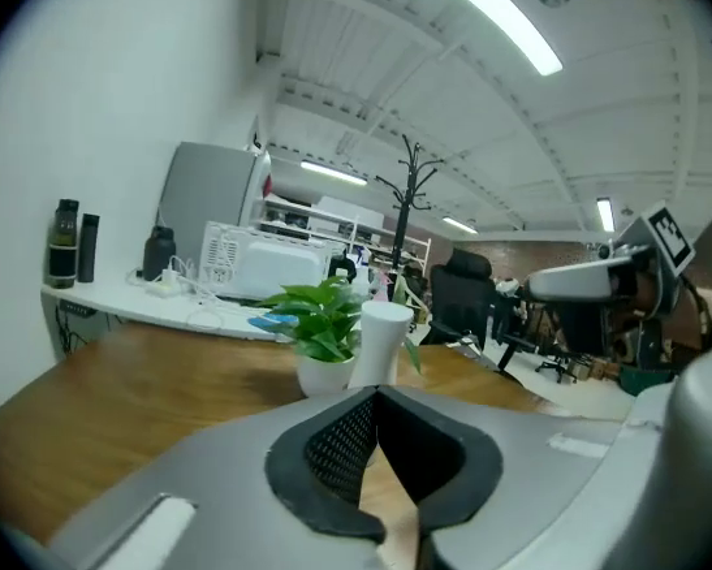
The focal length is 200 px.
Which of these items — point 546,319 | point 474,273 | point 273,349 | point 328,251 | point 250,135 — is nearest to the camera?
point 273,349

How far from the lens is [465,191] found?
3.106 m

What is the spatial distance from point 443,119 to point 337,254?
1994 millimetres

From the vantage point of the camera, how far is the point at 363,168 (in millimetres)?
3349

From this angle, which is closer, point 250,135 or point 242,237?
point 242,237

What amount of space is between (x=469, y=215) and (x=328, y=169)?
322.3 centimetres

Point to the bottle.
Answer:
(383, 339)

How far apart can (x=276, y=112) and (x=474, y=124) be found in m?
2.372

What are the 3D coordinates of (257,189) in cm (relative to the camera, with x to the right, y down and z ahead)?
(-56.0, -53.4, 97.8)

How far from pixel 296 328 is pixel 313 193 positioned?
14.272ft

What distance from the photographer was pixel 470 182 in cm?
277.0

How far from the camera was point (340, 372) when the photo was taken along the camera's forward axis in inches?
11.01

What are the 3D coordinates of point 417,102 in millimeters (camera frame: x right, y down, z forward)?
(627, -1949, 1562)

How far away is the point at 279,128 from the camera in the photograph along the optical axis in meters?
2.457

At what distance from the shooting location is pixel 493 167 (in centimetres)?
220.4

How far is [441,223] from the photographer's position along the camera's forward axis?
4339mm

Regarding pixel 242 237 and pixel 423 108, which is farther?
pixel 423 108

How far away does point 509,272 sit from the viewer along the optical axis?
3.752 m
